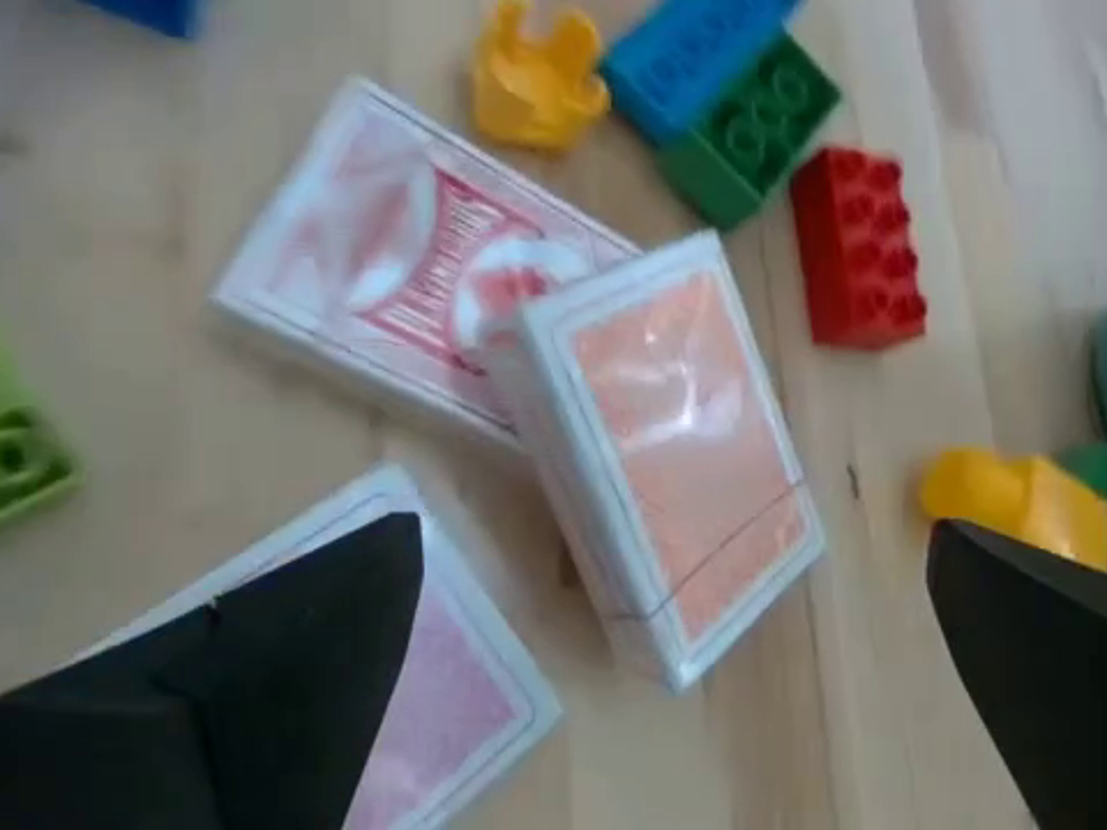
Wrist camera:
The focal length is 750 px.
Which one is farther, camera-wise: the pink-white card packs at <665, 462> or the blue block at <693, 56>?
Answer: the blue block
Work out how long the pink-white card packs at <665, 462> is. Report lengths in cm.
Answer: 9.0 cm
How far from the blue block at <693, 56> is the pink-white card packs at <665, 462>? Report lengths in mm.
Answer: 141 mm
